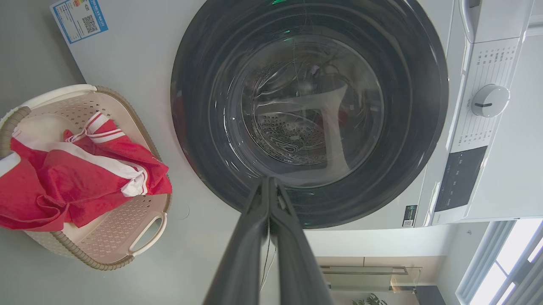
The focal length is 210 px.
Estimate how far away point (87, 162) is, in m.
0.336
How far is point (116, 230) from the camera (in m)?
0.425
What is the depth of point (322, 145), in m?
0.443
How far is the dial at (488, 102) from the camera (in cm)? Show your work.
Actual size ≈ 5.0 cm
Edge pixels: (482, 116), (496, 85)
Size in pixels = √((496 - 482)² + (116 - 85)²) = 34 px
Depth = focal length · actual size / size in pixels = 210 · 5.0 / 34 = 30.9 cm
